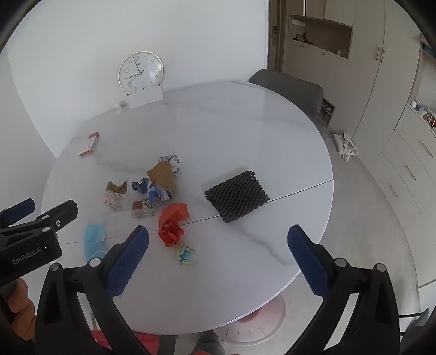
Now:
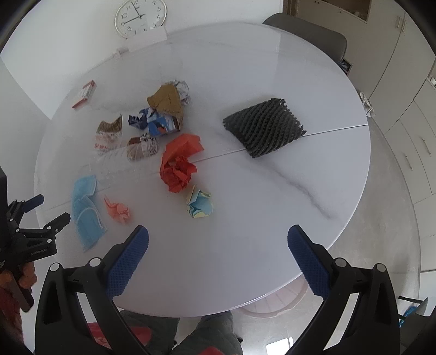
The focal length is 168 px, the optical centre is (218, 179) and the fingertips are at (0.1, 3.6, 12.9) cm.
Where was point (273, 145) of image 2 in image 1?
[240, 212]
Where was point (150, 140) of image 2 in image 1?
[150, 205]
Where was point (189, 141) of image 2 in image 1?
[179, 210]
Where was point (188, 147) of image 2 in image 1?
[178, 214]
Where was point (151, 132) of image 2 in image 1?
[151, 199]
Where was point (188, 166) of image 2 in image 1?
[178, 229]
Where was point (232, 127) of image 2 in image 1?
[210, 199]
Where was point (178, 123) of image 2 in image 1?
[171, 194]
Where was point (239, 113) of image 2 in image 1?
[217, 186]
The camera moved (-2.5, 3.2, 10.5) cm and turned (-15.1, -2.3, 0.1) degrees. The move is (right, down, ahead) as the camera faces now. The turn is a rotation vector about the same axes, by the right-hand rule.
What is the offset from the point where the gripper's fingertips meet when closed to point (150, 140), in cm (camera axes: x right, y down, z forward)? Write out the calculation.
Match in image 1: (150, 205)
Lens distortion: too large to triangulate
Depth by eye ≈ 29.3 cm
Right of the camera ≈ -12.8 cm
Down from the camera ≈ -7.5 cm
Offset = (right, down, depth) - fingertips = (-12.8, -7.5, 29.3) - (0.1, 3.6, 12.9) = (-12.9, -11.1, 16.4) cm
Between the fingers? no
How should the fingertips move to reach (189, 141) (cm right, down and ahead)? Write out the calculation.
Match in image 1: (179, 210)
Lens distortion: too large to triangulate
Depth by eye ≈ 26.1 cm
Right of the camera ≈ -4.5 cm
Down from the camera ≈ -6.1 cm
Offset = (right, down, depth) - fingertips = (-4.5, -6.1, 26.1) - (0.1, 3.6, 12.9) = (-4.6, -9.7, 13.2) cm
Between the fingers? no
